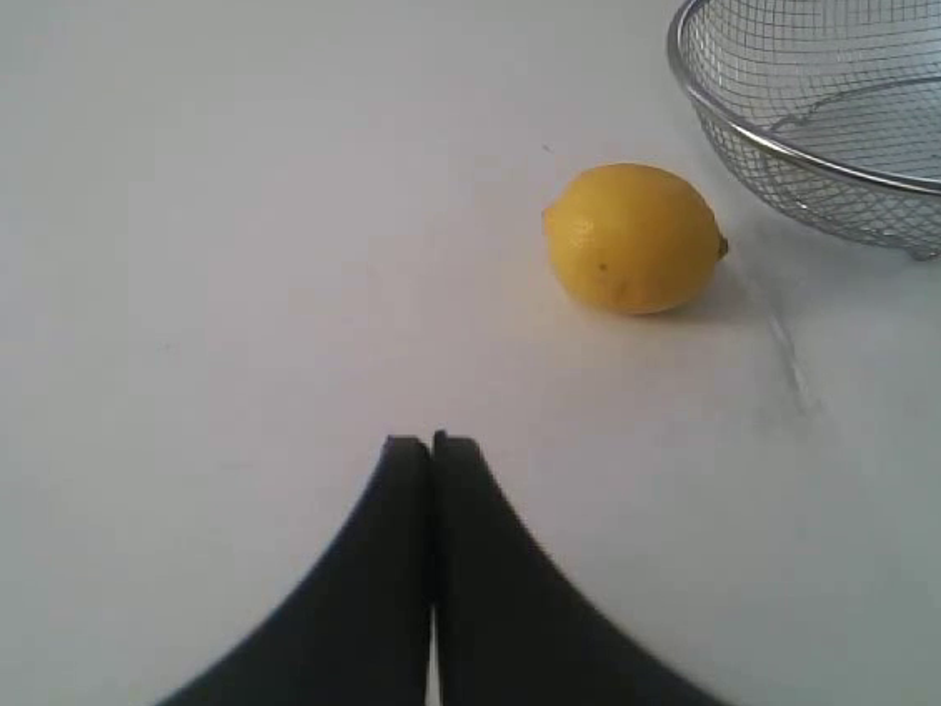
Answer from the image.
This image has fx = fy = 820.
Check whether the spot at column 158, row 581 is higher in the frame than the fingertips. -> no
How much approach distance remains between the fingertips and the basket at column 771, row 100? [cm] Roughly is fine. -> 31
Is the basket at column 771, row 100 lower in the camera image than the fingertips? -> no
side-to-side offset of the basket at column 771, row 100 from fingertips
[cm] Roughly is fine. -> 17 to the right
